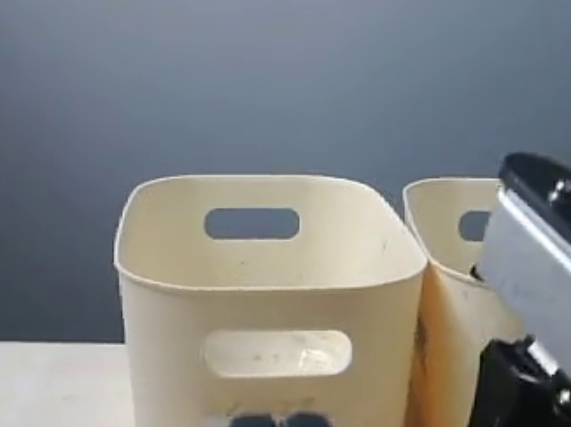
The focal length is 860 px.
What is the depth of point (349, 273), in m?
0.616
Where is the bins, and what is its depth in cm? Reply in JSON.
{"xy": [272, 273], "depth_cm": 64.6}
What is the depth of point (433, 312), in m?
0.474
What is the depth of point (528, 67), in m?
0.883
